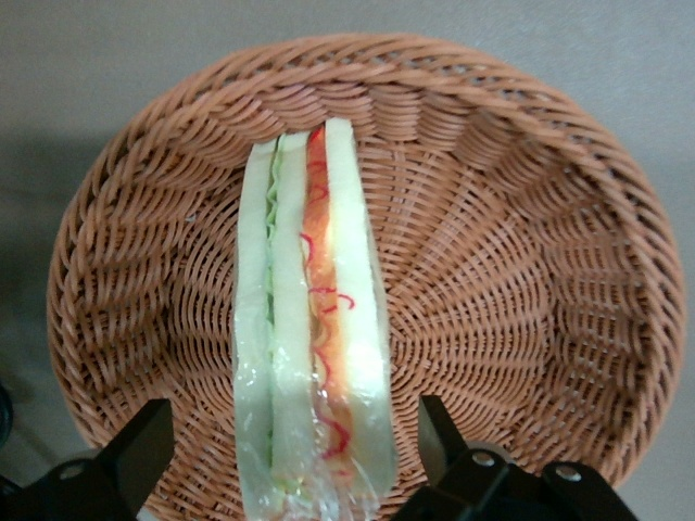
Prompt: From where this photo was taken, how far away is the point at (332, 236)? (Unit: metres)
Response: 0.154

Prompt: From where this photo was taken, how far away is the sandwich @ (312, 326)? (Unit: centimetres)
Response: 13.9

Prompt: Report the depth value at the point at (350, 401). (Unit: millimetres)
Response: 129

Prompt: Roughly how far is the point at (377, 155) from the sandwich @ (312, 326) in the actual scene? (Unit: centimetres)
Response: 10.0

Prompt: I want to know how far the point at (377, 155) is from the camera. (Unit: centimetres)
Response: 20.2

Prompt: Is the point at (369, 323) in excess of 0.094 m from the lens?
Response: Yep.

